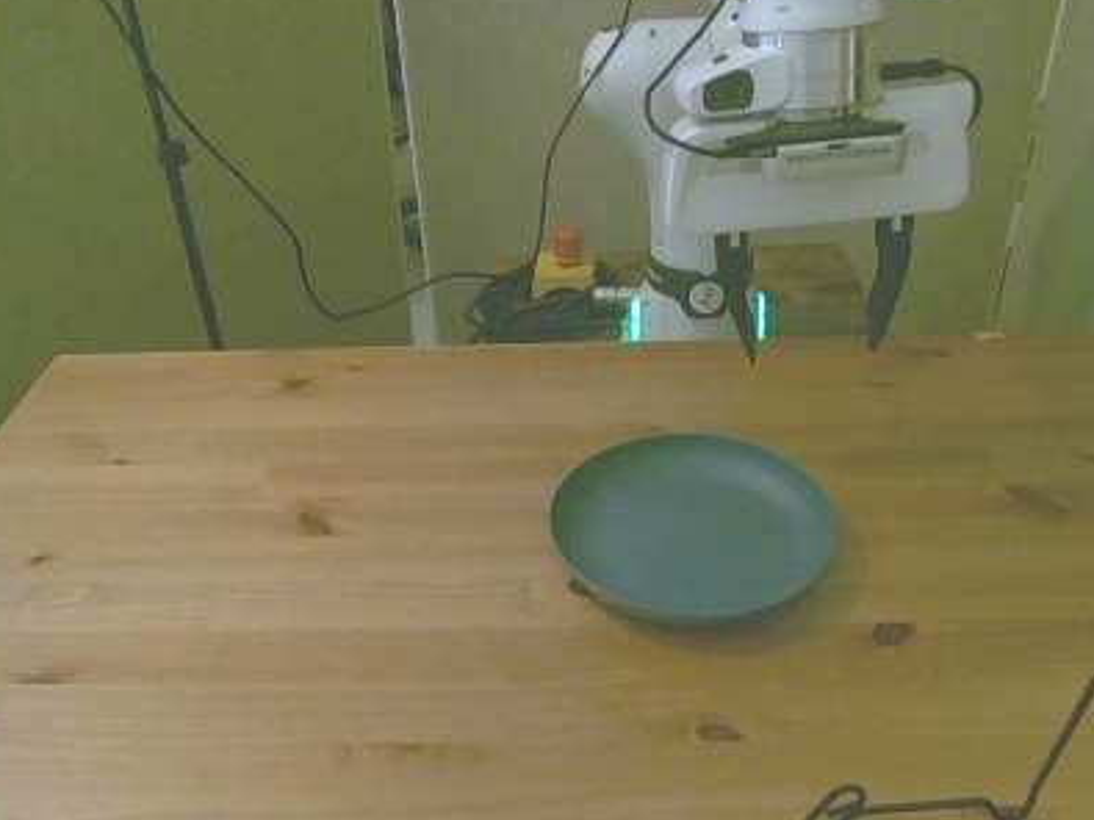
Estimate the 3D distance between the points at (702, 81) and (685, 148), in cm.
4.1
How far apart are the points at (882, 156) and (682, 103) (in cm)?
13.5
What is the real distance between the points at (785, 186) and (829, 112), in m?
0.060
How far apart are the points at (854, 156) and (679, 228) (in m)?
0.119
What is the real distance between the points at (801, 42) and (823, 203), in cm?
10.9
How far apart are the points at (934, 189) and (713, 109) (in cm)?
15.9
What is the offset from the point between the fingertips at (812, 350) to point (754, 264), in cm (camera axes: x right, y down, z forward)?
-4.9, -5.5, -3.9
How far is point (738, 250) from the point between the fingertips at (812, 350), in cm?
9.9
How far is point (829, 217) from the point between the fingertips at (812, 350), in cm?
10.3
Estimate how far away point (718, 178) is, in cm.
69.7
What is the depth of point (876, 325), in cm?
74.8
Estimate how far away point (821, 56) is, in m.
0.638
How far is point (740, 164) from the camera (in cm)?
69.5
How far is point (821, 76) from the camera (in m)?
0.643
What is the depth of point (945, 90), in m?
0.685
